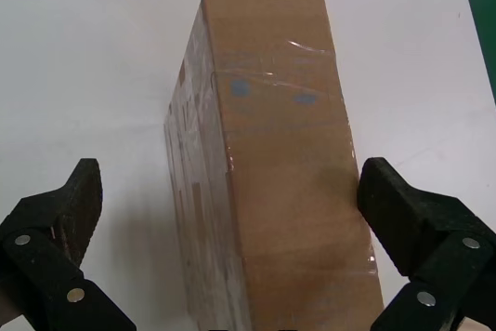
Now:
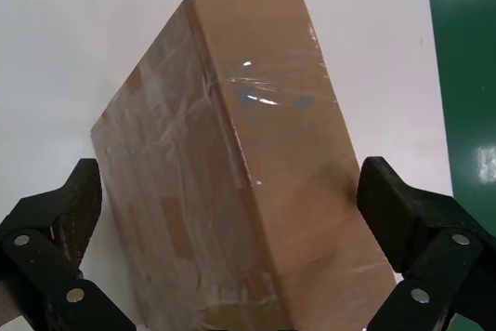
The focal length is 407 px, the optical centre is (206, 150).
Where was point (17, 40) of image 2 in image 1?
[80, 48]
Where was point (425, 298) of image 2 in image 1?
on the gripper
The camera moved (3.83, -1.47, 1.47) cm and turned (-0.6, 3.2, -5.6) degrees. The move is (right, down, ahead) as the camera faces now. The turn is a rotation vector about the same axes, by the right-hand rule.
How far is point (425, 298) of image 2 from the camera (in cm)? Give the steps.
Same point in image 1: it moves with the camera, so can't triangulate
Depth by eye ≈ 8.0 cm
